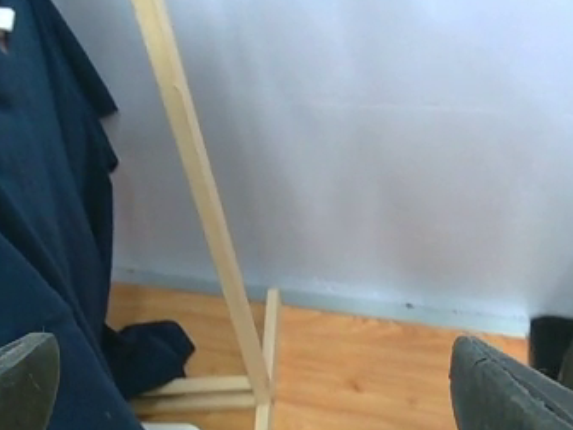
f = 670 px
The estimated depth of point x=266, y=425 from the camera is 60.0 centimetres.
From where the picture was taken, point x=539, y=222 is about 60.8 centimetres away.
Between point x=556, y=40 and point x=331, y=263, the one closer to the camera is point x=556, y=40.
